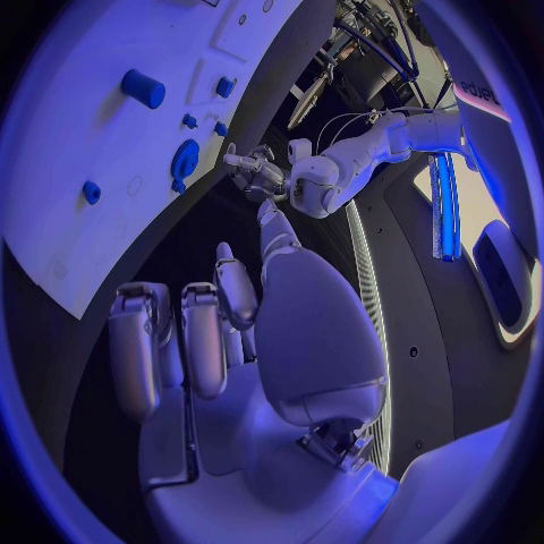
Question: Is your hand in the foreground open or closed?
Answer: My hand looks open, with nothing held in it.

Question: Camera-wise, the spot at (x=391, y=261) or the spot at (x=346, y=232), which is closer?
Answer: the spot at (x=391, y=261)

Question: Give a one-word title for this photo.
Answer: Robotics

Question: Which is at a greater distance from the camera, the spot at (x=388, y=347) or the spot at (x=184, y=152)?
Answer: the spot at (x=388, y=347)

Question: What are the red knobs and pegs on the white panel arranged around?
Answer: They're blue, not red.

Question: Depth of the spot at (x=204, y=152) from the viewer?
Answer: 27.2 centimetres

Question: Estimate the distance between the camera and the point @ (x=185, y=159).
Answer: 19.9 centimetres

